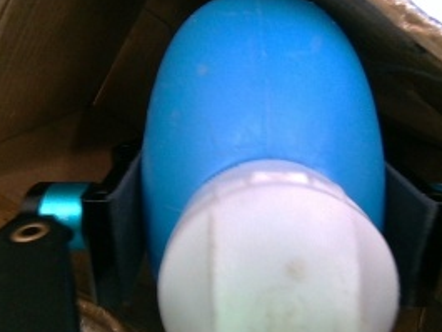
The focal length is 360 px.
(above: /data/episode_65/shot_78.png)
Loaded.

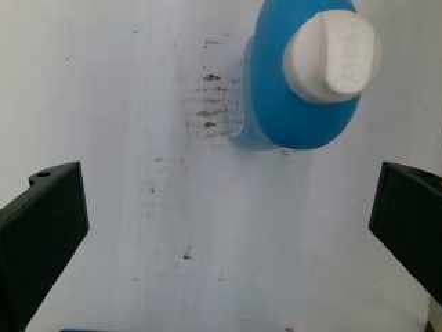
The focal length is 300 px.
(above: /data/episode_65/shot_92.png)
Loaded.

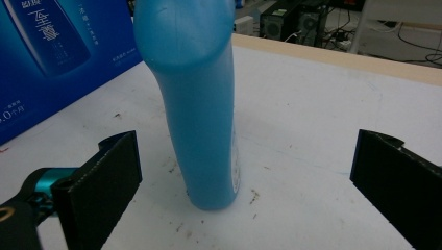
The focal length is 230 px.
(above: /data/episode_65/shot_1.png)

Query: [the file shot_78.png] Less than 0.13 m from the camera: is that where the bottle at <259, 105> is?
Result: yes
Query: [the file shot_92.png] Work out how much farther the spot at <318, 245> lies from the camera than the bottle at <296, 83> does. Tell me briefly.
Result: Around 0.199 m deeper.
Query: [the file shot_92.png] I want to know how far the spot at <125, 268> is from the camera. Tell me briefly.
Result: Roughly 0.302 m.
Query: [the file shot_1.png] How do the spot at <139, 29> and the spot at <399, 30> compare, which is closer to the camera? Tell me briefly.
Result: The spot at <139, 29>.
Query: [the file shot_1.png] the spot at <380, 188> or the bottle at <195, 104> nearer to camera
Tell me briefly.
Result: It looks like the spot at <380, 188> is nearer.
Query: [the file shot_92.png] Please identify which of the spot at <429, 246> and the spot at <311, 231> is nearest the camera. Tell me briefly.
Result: The spot at <429, 246> sits closer.
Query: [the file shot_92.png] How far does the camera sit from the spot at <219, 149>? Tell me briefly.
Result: 0.299 m from the camera.
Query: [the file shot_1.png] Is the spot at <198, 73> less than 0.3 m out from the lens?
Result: yes
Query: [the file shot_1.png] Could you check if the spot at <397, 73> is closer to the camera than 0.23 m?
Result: no
